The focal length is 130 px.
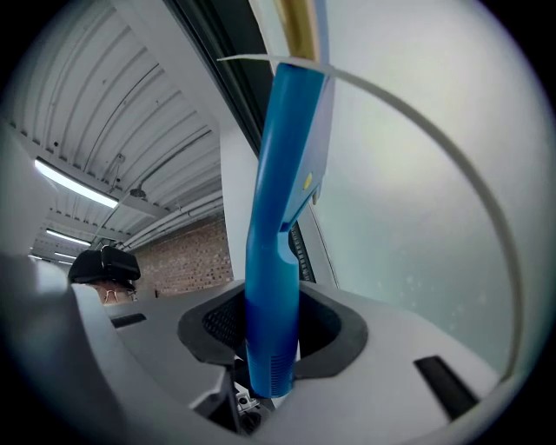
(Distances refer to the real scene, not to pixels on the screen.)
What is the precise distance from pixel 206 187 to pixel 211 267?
1219mm

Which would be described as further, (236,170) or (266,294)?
(236,170)

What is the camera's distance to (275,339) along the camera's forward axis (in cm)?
6.4

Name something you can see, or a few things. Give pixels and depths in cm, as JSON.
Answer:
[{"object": "blue handle", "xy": [271, 287], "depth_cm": 7.1}]

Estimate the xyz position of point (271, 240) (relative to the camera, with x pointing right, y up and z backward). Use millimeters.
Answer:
(-3, -11, -72)

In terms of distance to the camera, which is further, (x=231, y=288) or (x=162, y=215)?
(x=162, y=215)

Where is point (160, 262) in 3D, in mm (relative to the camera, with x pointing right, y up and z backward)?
(-2325, -850, -2023)

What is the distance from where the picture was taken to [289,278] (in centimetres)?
7.4

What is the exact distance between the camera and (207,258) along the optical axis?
1802mm

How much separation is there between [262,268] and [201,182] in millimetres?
2097

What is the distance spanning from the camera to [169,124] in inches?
33.93

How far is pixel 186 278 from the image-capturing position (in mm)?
1793

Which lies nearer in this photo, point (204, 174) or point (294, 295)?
point (294, 295)

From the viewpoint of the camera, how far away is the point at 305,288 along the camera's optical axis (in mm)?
80

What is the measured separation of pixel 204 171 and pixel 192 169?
6.49 inches

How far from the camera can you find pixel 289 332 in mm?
67

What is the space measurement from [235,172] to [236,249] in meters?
0.385

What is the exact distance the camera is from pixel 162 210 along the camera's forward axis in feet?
6.385
